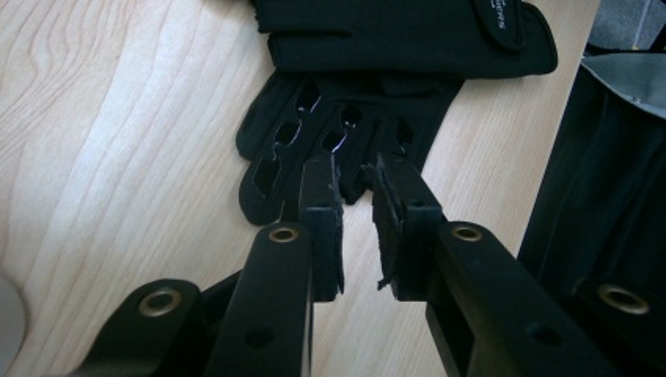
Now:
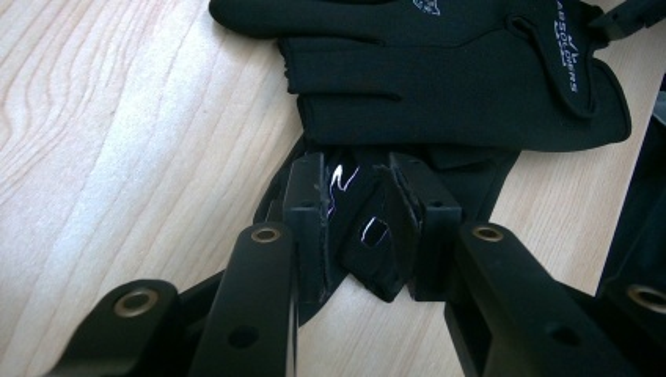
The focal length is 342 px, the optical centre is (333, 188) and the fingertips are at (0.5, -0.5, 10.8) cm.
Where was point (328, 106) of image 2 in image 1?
[292, 43]
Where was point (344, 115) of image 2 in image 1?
[306, 49]
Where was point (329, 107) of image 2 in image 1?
[293, 44]
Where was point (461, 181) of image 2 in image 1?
[409, 104]
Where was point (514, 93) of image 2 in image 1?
[448, 29]
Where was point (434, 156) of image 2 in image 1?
[384, 84]
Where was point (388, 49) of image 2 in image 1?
out of view
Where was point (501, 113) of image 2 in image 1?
[438, 45]
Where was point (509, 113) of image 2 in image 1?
[445, 45]
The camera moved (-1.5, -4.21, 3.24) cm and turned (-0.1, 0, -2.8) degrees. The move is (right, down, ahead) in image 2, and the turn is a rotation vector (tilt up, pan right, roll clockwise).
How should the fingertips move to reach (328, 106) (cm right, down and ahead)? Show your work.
Match in image 1: (292, 43)
Lens distortion: small
With the camera's turn undone = (292, 43) rotated by (0.1, 0, 2.8) degrees = (299, 40)
Parallax in y = 40 - 106 = -66 px
Pixels from centre = 40 - 188 = -148 px
Depth = (focal length * move down - pixels from centre * move ahead) / parallax = (342 * (-4.21) - (-148) * 3.24) / (-66) = (-1439.82 - (-479.52)) / (-66) = -960.3 / (-66) = 14.5 cm
Right of the camera = (x - centre x) * depth / focal length = (328 - 333) * 14.5 / 342 = -0.2 cm
Down from the camera = (y - centre y) * depth / focal length = (106 - 188) * 14.5 / 342 = -3.5 cm
Offset = (right, down, depth) - fingertips = (-0.2, -3.5, 14.5) - (0.5, -0.5, 10.8) = (-0.7, -3.0, 3.7) cm
Between the fingers? no
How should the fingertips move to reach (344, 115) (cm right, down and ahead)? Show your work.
Match in image 1: (306, 49)
Lens distortion: small
With the camera's turn undone = (306, 49) rotated by (0.1, 0, 2.8) degrees = (313, 47)
Parallax in y = 47 - 115 = -68 px
Pixels from centre = 47 - 188 = -141 px
Depth = (focal length * move down - pixels from centre * move ahead) / parallax = (342 * (-4.21) - (-141) * 3.24) / (-68) = (-1439.82 - (-456.84)) / (-68) = -982.98 / (-68) = 14.5 cm
Right of the camera = (x - centre x) * depth / focal length = (344 - 333) * 14.5 / 342 = 0.5 cm
Down from the camera = (y - centre y) * depth / focal length = (115 - 188) * 14.5 / 342 = -3.1 cm
Offset = (right, down, depth) - fingertips = (0.5, -3.1, 14.5) - (0.5, -0.5, 10.8) = (0.0, -2.6, 3.7) cm
Between the fingers? no
